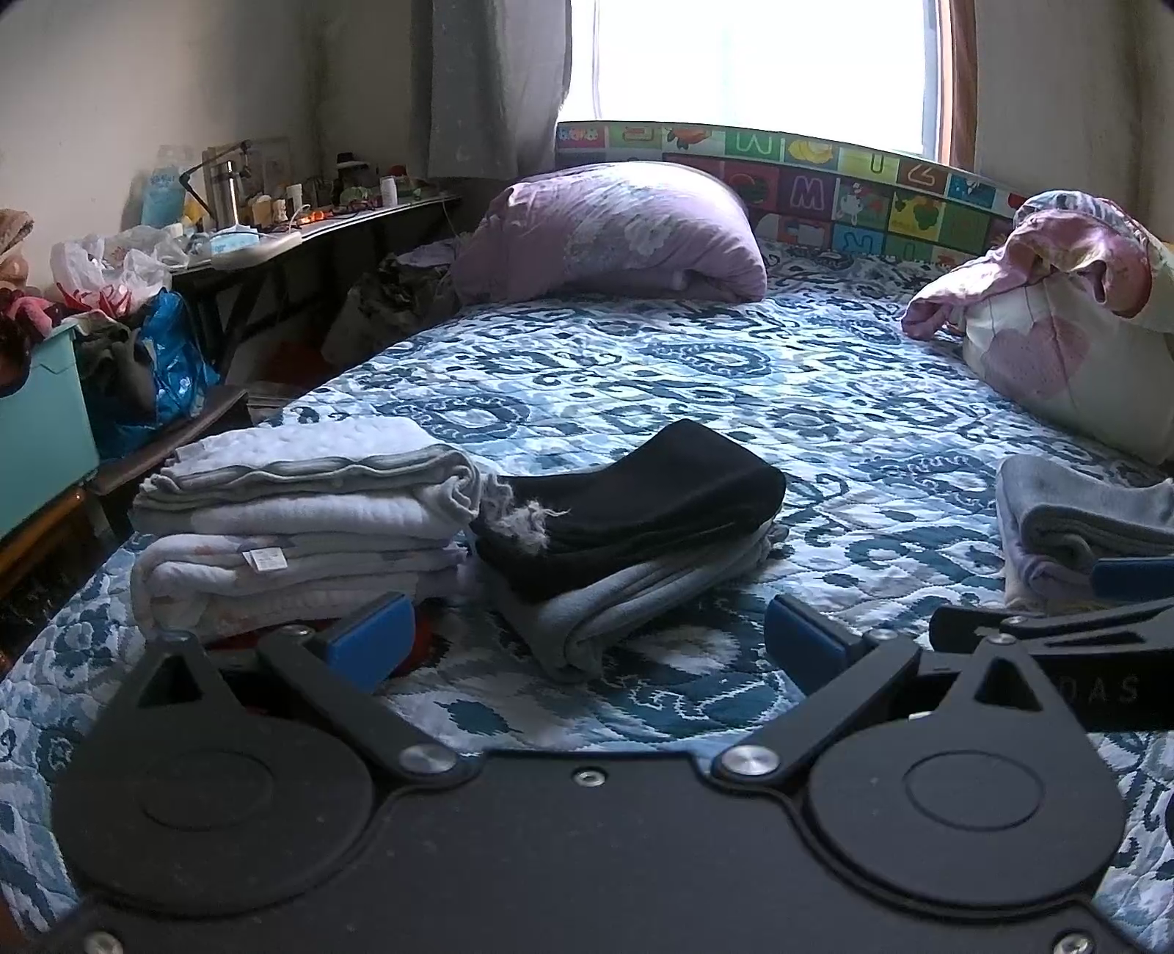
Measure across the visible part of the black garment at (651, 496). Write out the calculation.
True size ≈ 22.8 cm
Opposite edges: (478, 553), (763, 461)
Size in pixels = √((763 - 478)² + (553 - 461)²) = 299 px
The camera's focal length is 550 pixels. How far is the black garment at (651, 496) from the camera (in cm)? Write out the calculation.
Depth = focal length · true size / size in pixels = 550 · 22.8 / 299 = 41.9 cm
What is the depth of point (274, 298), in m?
1.612
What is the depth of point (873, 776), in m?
0.052
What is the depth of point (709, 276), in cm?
107.8
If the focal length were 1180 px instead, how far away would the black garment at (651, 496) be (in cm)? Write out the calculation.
Depth = focal length · true size / size in pixels = 1180 · 22.8 / 299 = 90.0 cm
